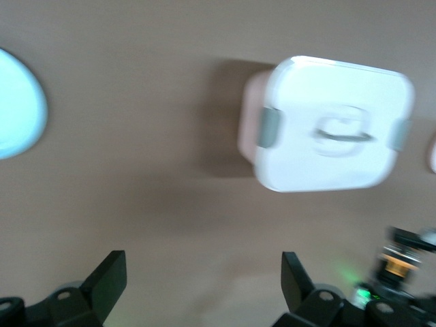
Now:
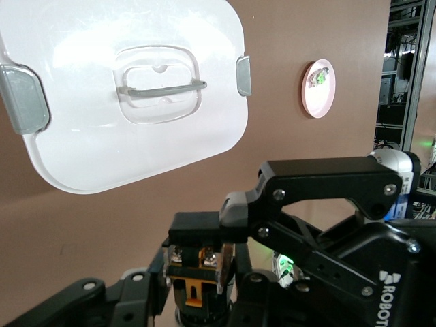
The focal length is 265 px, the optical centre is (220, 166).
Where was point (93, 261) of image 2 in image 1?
[233, 234]
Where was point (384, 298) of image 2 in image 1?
out of view
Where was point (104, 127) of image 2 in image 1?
[300, 153]
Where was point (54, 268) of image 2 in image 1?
[212, 230]
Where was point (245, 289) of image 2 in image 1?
on the gripper
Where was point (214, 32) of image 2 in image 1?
[389, 100]
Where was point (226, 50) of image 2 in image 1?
[392, 113]
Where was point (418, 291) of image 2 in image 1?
out of view
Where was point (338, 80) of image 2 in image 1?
out of view
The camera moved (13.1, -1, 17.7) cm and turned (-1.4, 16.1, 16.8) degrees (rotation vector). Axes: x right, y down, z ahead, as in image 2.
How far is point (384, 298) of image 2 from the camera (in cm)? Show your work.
Same point in image 1: out of view, so can't triangulate
Estimated depth: about 12.5 cm
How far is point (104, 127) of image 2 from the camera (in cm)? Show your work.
Same point in image 1: (300, 153)
Lens distortion: small
Corrected for the turn = (300, 153) rotated by (1.4, -16.1, -16.8) degrees = (217, 136)
Parallax in x = 217 - 104 = 113 px
Pixels from centre = 217 - 220 = -3 px
Depth = (focal length * move right - pixels from centre * move ahead) / parallax = (265 * 13.1 - (-3) * 17.7) / 113 = (3471.5 - (-53.1)) / 113 = 3524.6 / 113 = 31.2 cm
